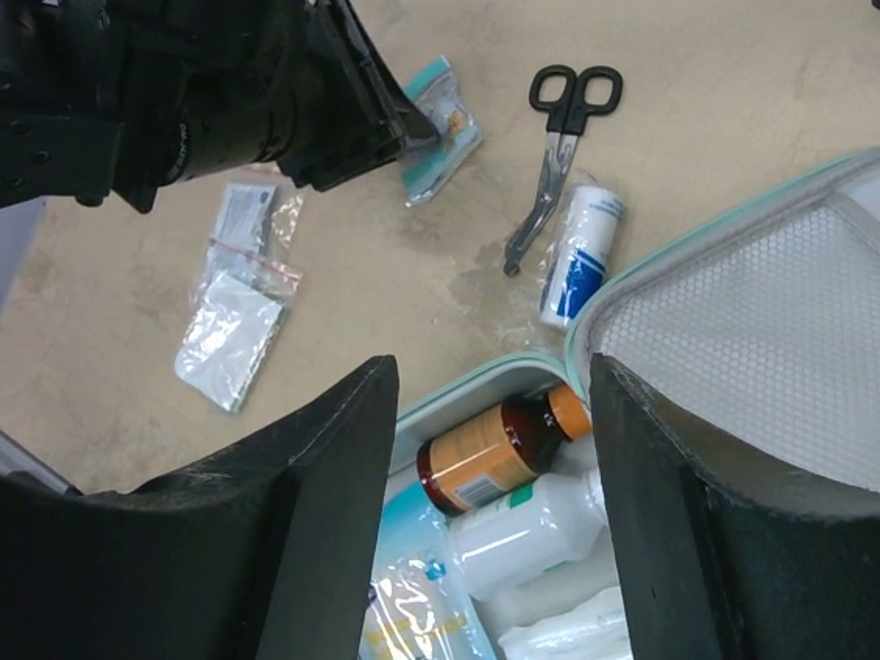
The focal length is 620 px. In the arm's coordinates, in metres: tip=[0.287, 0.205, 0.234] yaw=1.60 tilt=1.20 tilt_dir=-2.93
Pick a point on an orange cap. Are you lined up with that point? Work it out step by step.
Orange cap: pixel (565, 411)
Going straight down, the gripper lands at: (657, 425)
Gap right in the picture ≈ -0.039 m
Gap up in the picture ≈ 0.006 m
Picture right, in the arm's axes = (cos(yaw), sin(yaw)) = (cos(1.60), sin(1.60)) = (-0.029, 1.000)
Picture up, in the arm's axes = (-sin(yaw), cos(yaw)) = (-1.000, -0.029)
Move = gap right × picture right + gap up × picture up = -0.039 × (-0.029, 1.000) + 0.006 × (-1.000, -0.029) = (-0.005, -0.039) m
Target = tip + move = (0.287, 0.205) + (-0.005, -0.039) = (0.282, 0.166) m
Length of the move = √((-0.005)² + (-0.039)²) = 0.039 m
Lined up (within 0.02 m)? 0.039 ≥ 0.02, so no
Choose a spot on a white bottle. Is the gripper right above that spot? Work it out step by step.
White bottle: pixel (548, 523)
Going straight down, the gripper lands at: (657, 425)
Gap right in the picture ≈ -0.048 m
Gap up in the picture ≈ -0.049 m
Picture right, in the arm's axes = (cos(yaw), sin(yaw)) = (cos(1.60), sin(1.60)) = (-0.029, 1.000)
Picture up, in the arm's axes = (-sin(yaw), cos(yaw)) = (-1.000, -0.029)
Move = gap right × picture right + gap up × picture up = -0.048 × (-0.029, 1.000) + (-0.049) × (-1.000, -0.029) = (0.050, -0.047) m
Target = tip + move = (0.287, 0.205) + (0.050, -0.047) = (0.337, 0.158) m
Length of the move = √(0.050² + (-0.047)²) = 0.069 m
Lined up (within 0.02 m)? 0.069 ≥ 0.02, so no
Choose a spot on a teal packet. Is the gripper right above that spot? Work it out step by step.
Teal packet: pixel (429, 167)
Going straight down, the gripper lands at: (657, 425)
Gap right in the picture ≈ -0.138 m
Gap up in the picture ≈ 0.178 m
Picture right, in the arm's axes = (cos(yaw), sin(yaw)) = (cos(1.60), sin(1.60)) = (-0.029, 1.000)
Picture up, in the arm's axes = (-sin(yaw), cos(yaw)) = (-1.000, -0.029)
Move = gap right × picture right + gap up × picture up = -0.138 × (-0.029, 1.000) + 0.178 × (-1.000, -0.029) = (-0.174, -0.143) m
Target = tip + move = (0.287, 0.205) + (-0.174, -0.143) = (0.113, 0.062) m
Length of the move = √((-0.174)² + (-0.143)²) = 0.225 m
Lined up (within 0.02 m)? 0.225 ≥ 0.02, so no
